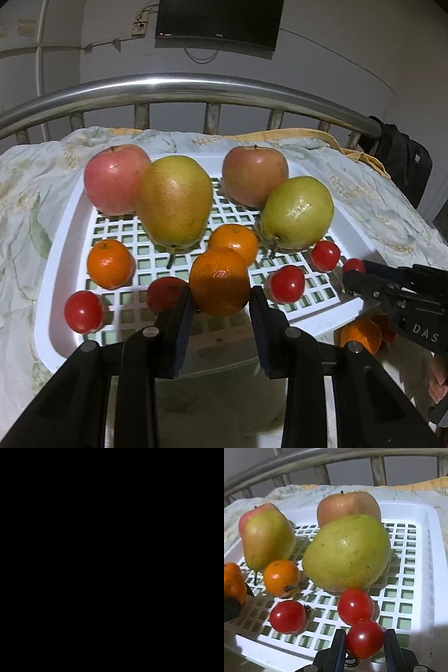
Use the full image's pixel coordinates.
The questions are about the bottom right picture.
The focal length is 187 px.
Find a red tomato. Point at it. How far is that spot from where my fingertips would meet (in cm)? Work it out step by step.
Where the fingertips would meet: pixel (364, 638), depth ≈ 12.9 cm
Red tomato: pixel (364, 638), depth ≈ 11.3 cm
Forward = object depth − fingertip depth = 11.3 − 12.9 = -1.6 cm
Right of the fingertips ≈ 0.0 cm
Down from the fingertips ≈ -0.4 cm
Straight-line distance = √(forward² + right² + down²) = √((-1.6)² + 0.0² + (-0.4)²) = 1.6 cm
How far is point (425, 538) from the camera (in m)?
0.215
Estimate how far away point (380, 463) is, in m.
0.340
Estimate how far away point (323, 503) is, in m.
0.199
